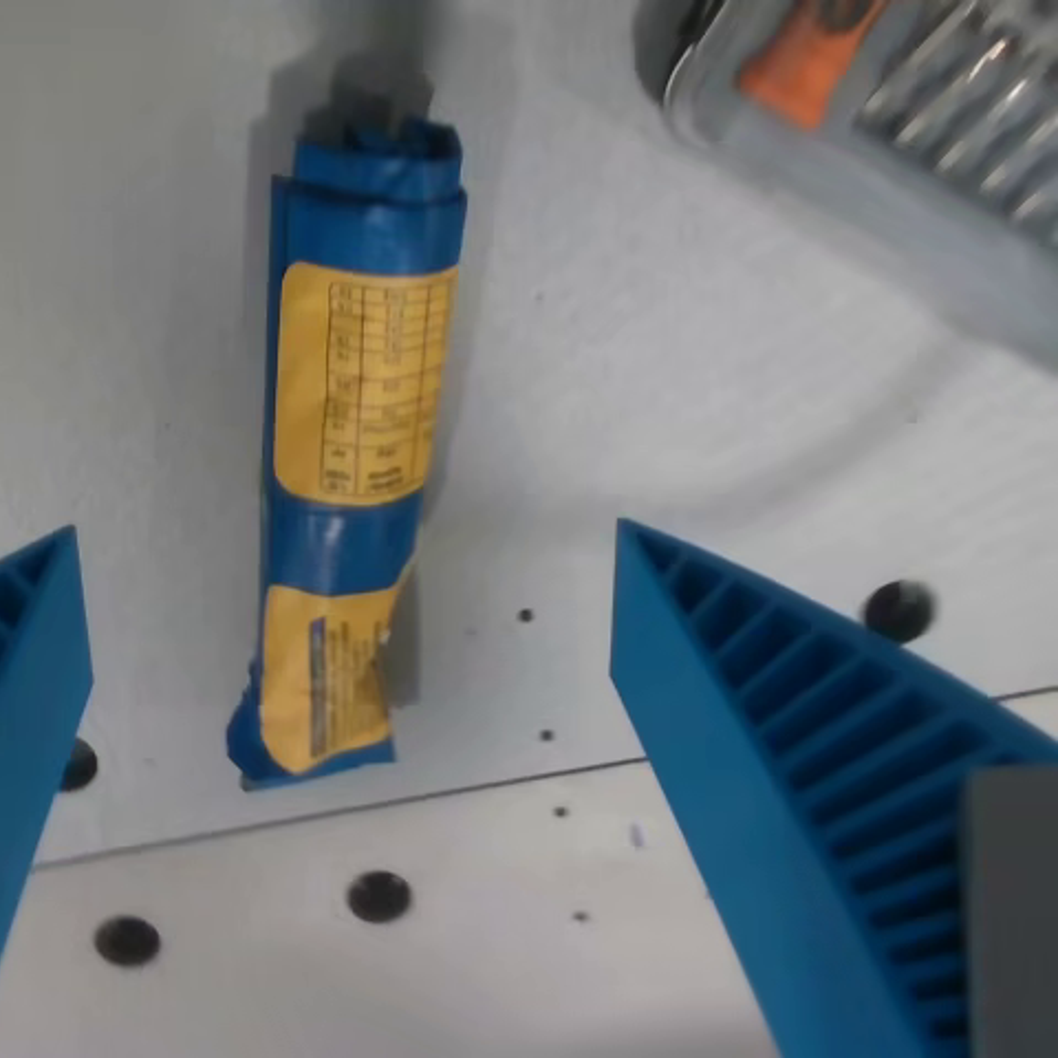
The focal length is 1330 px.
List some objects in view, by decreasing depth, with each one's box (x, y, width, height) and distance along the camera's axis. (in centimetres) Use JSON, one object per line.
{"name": "clear plastic case", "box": [639, 0, 419, 355], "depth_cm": 26.2}
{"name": "blue cylindrical package", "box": [227, 119, 240, 668], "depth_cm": 24.8}

